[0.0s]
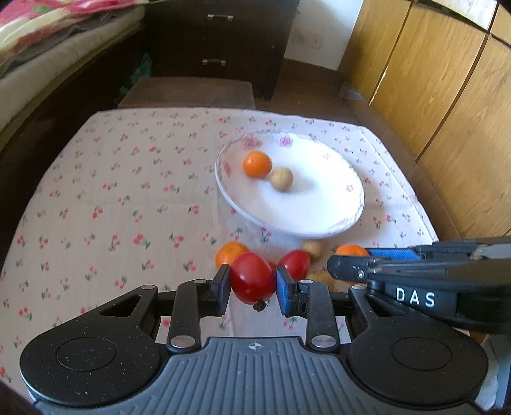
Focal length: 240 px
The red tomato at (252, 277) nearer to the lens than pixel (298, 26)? yes
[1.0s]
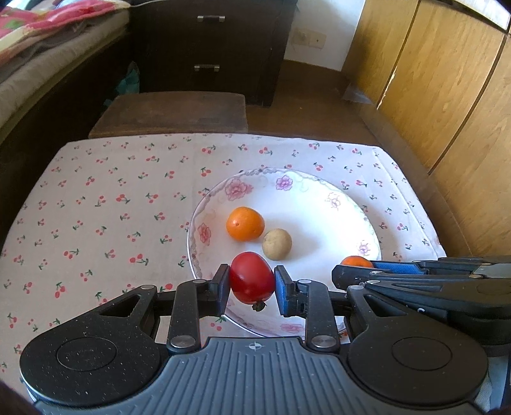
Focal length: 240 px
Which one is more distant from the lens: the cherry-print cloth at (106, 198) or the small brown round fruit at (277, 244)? the cherry-print cloth
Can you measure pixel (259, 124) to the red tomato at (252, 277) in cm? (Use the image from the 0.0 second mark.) 32.8 centimeters
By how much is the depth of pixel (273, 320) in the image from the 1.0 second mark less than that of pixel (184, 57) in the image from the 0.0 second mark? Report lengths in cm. 59.6 centimeters
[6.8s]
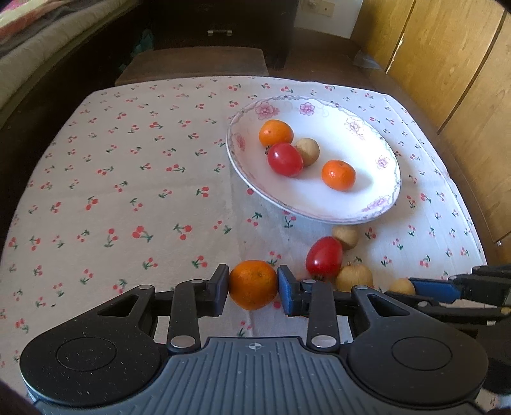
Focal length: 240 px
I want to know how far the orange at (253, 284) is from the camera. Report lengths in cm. 13.8 centimeters
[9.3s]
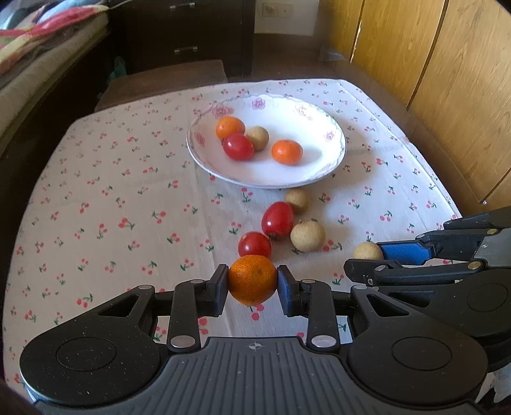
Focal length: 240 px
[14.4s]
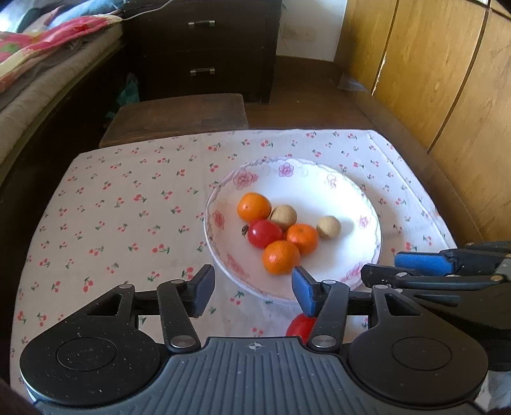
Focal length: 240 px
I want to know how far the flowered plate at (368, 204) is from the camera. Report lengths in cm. 25.5 centimeters
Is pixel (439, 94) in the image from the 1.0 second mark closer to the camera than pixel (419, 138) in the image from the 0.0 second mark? yes
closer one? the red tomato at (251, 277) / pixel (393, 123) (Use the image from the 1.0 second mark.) the red tomato at (251, 277)
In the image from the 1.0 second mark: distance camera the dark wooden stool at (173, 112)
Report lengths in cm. 38.2 centimeters
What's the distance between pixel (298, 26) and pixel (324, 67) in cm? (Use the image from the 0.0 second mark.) 31.4 centimeters
